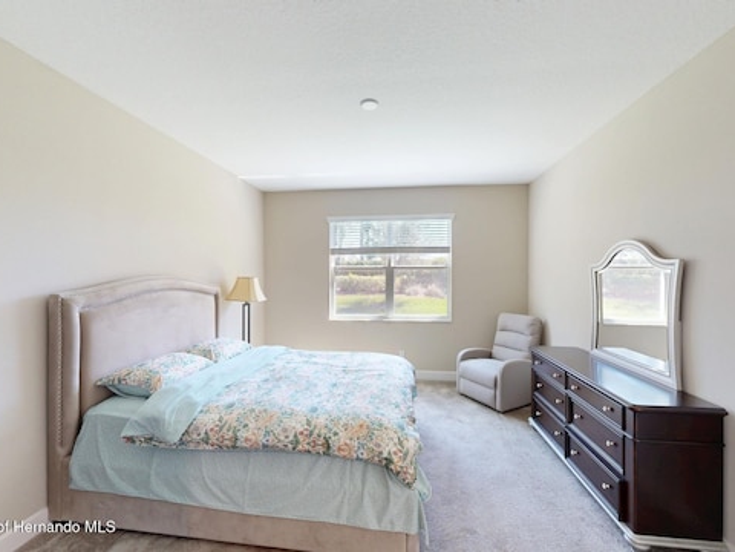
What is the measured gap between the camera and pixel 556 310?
12.4 ft

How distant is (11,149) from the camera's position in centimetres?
184

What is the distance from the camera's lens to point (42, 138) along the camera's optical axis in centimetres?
200

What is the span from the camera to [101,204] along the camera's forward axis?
239 cm

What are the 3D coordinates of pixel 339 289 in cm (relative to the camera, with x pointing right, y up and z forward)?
(-40, -18, 504)

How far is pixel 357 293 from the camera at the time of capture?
501 centimetres

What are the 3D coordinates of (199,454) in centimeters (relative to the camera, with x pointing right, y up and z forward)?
(-89, -95, 189)

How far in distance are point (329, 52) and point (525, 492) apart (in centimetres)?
295

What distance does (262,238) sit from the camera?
504cm

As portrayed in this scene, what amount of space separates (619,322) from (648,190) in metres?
0.95

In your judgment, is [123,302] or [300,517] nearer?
[300,517]

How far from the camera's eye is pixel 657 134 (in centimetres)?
224

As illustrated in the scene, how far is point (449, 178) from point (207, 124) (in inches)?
108

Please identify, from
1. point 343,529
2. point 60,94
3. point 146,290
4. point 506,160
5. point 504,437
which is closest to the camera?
point 343,529

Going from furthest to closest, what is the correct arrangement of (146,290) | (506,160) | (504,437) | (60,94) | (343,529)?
(506,160) > (504,437) > (146,290) > (60,94) > (343,529)

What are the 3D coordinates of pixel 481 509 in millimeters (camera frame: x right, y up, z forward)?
(702, -1436, 2182)

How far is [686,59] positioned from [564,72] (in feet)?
2.05

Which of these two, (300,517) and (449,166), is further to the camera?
(449,166)

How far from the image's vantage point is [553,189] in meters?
3.86

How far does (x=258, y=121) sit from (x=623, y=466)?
10.7 feet

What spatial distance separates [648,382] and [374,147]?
2.74 meters

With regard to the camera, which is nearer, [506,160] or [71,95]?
[71,95]

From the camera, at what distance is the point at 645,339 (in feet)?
7.56
